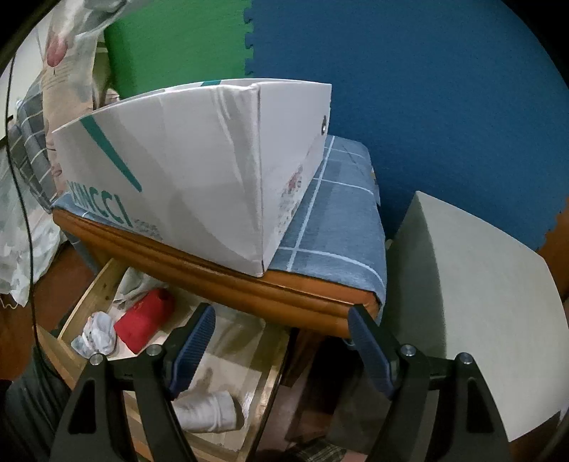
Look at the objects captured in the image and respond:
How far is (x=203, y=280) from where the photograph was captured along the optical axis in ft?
0.507

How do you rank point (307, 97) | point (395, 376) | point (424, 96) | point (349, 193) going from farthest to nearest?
point (424, 96) → point (349, 193) → point (307, 97) → point (395, 376)

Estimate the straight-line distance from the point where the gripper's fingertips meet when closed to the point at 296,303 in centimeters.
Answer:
1.6

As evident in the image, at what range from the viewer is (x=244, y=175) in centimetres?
9.5

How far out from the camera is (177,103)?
0.076 meters

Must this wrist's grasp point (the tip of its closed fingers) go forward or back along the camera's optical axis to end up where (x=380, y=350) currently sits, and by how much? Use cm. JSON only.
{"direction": "back", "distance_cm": 5.7}

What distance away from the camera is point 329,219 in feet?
0.640

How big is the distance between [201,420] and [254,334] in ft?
0.538

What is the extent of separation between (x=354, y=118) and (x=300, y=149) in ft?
1.162

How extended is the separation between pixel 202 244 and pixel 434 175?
52.1cm

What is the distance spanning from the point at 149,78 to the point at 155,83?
39mm

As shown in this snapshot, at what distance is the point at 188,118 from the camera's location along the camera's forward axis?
0.081 m

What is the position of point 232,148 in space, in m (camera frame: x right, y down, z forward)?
(-0.022, -0.042, 0.088)

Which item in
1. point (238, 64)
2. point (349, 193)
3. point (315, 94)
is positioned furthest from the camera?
point (238, 64)

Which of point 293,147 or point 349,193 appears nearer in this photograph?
point 293,147

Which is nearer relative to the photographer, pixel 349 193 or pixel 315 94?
pixel 315 94

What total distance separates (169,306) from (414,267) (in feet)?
1.273

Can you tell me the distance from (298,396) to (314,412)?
65 millimetres

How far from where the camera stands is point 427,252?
24.3 cm

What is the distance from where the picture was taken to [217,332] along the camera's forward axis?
12.88 inches

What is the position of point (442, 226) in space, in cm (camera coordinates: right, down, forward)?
(24.3, -2.7, 26.6)

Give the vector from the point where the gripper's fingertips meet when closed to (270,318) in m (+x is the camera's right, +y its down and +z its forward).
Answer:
(-0.009, 0.017, 0.022)

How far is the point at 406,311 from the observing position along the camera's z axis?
0.253 meters

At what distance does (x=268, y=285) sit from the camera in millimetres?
145

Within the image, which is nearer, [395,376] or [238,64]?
[395,376]

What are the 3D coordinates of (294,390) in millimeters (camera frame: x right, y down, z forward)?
(34, 377, 474)

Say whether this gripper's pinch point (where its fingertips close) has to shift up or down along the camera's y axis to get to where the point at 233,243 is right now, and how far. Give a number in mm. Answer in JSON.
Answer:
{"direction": "up", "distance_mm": 37}
